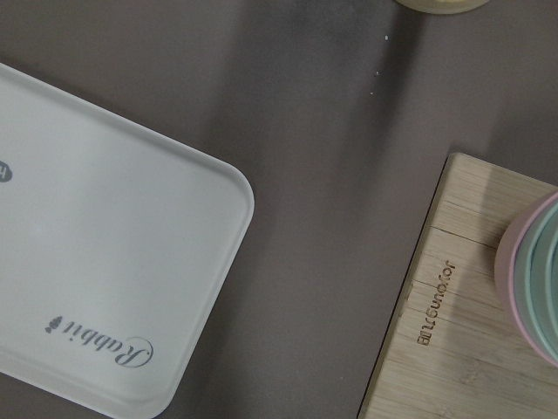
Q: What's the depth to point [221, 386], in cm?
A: 33.2 cm
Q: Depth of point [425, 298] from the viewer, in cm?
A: 32.1 cm
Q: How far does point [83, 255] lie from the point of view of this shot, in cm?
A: 32.8 cm
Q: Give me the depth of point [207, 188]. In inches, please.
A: 13.0 in
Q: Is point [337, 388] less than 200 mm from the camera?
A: no
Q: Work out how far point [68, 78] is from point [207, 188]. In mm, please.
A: 144 mm
